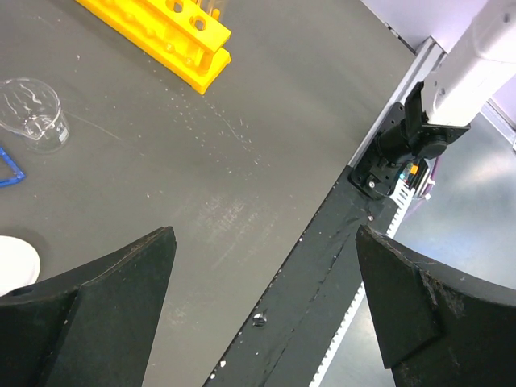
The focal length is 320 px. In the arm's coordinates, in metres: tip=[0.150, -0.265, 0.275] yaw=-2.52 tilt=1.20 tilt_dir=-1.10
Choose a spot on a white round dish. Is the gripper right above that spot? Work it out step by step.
White round dish: pixel (16, 261)
Where the gripper would land: (191, 268)
Gap right in the image ~ -0.176 m
Gap up in the image ~ 0.002 m
Image right, in the arm's axes = (cos(yaw), sin(yaw)) = (cos(-2.52), sin(-2.52)) = (-0.813, -0.582)
Image up, in the arm's axes = (-sin(yaw), cos(yaw)) = (0.582, -0.813)
Move = gap right * image right + gap up * image up = -0.176 * (-0.813, -0.582) + 0.002 * (0.582, -0.813) = (0.144, 0.101) m
Target = tip + move = (0.150, -0.265) + (0.144, 0.101) = (0.294, -0.164) m
Distance to move = sqrt(0.144**2 + 0.101**2) = 0.176 m
Lined up (within 0.02 m)? 0.176 >= 0.02, so no
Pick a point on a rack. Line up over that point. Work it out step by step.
Rack: pixel (173, 33)
Where the gripper would land: (191, 268)
Gap right in the image ~ -0.049 m
Gap up in the image ~ 0.276 m
Image right, in the arm's axes = (cos(yaw), sin(yaw)) = (cos(-2.52), sin(-2.52)) = (-0.813, -0.582)
Image up, in the arm's axes = (-sin(yaw), cos(yaw)) = (0.582, -0.813)
Move = gap right * image right + gap up * image up = -0.049 * (-0.813, -0.582) + 0.276 * (0.582, -0.813) = (0.200, -0.196) m
Target = tip + move = (0.150, -0.265) + (0.200, -0.196) = (0.350, -0.461) m
Distance to move = sqrt(0.200**2 + (-0.196)**2) = 0.280 m
Lined up already (within 0.02 m)? 0.280 >= 0.02, so no
